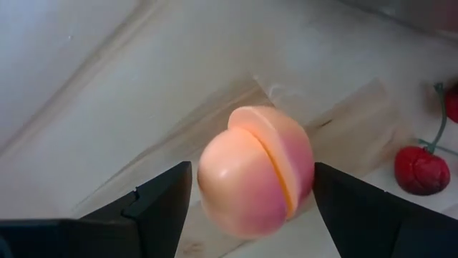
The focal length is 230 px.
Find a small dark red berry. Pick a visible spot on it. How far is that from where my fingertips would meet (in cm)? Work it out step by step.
Where the fingertips would meet: at (252, 172), depth ≈ 11.0 cm
Small dark red berry: at (422, 172), depth ≈ 11.0 cm
Ahead = object depth - fingertip depth = 11.0 - 11.0 = 0.0 cm
Right of the fingertips ≈ 8.2 cm
Down from the fingertips ≈ 0.1 cm
Straight-line distance = √(ahead² + right² + down²) = √(0.0² + 8.2² + 0.1²) = 8.2 cm
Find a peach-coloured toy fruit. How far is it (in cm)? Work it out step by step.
Position in the image: (255, 174)
Opposite edges: (212, 140), (297, 205)
Span in the image = √((297 - 212)² + (205 - 140)²) = 107 px
Real span ≈ 4.5 cm
Distance from the camera = focal length · real span / span in the image = 230 · 4.5 / 107 = 9.7 cm
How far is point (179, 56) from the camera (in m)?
0.118
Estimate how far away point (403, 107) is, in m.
0.116
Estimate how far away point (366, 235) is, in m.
0.069
